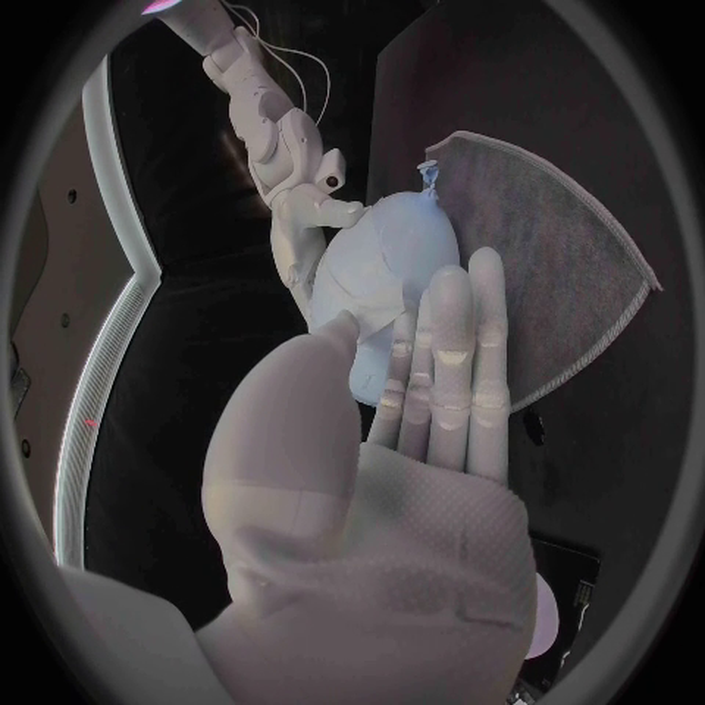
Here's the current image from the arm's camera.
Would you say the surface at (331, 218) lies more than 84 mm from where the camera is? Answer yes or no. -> Yes.
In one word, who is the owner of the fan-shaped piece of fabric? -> Unknown
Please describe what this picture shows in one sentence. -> A pale robotic hand in the foreground and a second robotic hand on a jointed arm hold a light blue balloon above a dark surface, on which a grey fan-shaped piece of fabric lies.
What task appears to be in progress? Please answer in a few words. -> Handling a balloon with two robotic hands.
